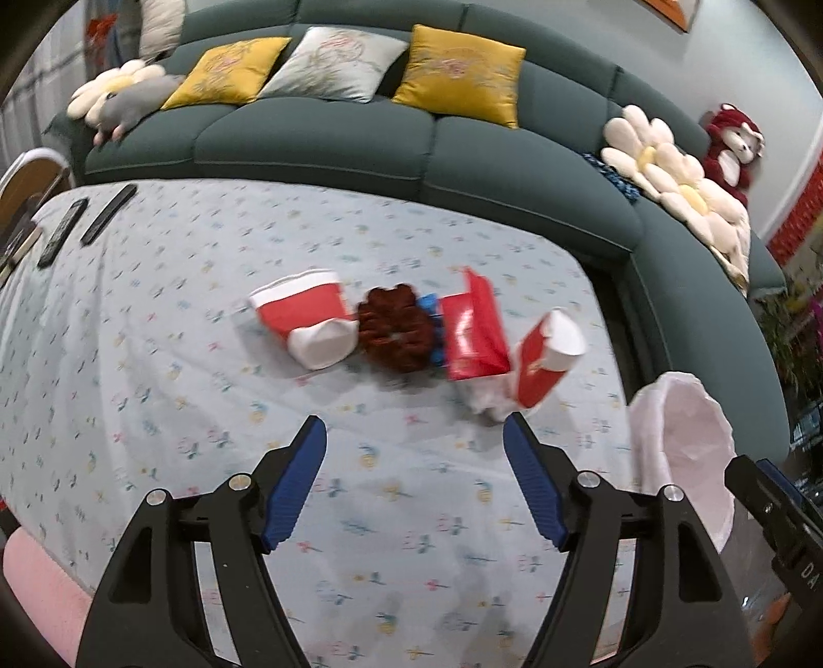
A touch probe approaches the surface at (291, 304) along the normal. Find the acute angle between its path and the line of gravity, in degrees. 6°.
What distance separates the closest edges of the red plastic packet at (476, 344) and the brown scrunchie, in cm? 1.0 cm.
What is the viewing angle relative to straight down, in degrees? 36°.
